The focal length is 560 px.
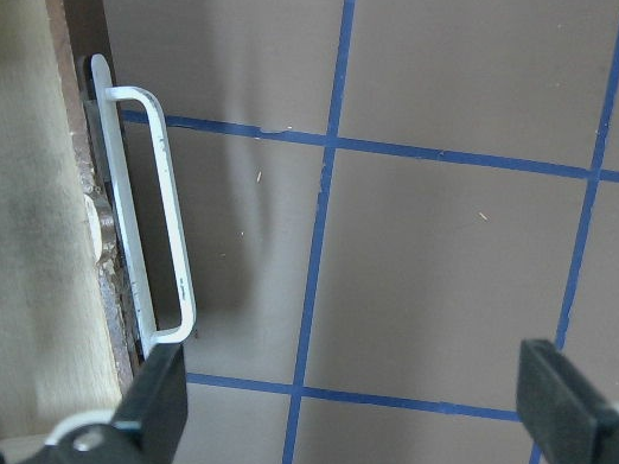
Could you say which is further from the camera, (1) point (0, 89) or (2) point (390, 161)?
(2) point (390, 161)

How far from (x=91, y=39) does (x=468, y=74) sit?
1.003 feet

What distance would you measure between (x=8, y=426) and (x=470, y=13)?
0.488 metres

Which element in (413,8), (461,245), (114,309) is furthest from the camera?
(461,245)

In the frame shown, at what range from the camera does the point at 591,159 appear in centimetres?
49.0

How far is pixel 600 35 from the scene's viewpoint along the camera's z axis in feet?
1.544

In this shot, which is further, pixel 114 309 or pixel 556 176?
pixel 556 176

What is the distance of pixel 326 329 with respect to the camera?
0.519 metres

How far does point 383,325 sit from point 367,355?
0.033 m

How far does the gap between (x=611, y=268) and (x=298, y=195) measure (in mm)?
294

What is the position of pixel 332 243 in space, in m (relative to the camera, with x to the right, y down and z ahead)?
(0.021, 0.011, 0.505)

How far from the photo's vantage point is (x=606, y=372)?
0.525 m

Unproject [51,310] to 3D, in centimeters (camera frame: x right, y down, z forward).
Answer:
(-18.1, 5.5, 39.1)

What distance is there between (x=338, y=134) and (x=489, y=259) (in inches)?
7.01

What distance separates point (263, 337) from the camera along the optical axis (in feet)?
1.709

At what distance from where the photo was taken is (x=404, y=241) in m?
0.504

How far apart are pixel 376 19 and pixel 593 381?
39.0 centimetres

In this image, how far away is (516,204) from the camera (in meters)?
0.497

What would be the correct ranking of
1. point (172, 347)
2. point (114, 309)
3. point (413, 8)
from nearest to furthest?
point (172, 347) → point (114, 309) → point (413, 8)

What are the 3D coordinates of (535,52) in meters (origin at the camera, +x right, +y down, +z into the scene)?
(0.194, -0.154, 0.474)

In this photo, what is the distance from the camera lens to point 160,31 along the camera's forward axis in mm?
473

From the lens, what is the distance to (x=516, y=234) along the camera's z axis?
0.502 meters

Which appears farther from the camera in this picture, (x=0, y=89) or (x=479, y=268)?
(x=479, y=268)
